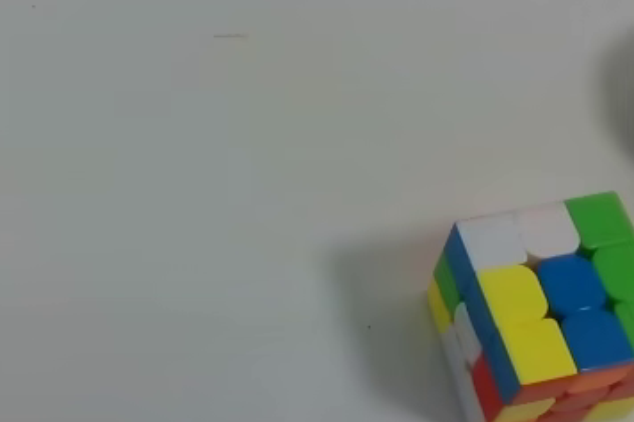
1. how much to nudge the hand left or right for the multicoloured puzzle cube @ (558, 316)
Right: 7.8 cm
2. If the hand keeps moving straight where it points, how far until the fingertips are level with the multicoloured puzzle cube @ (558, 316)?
12.8 cm
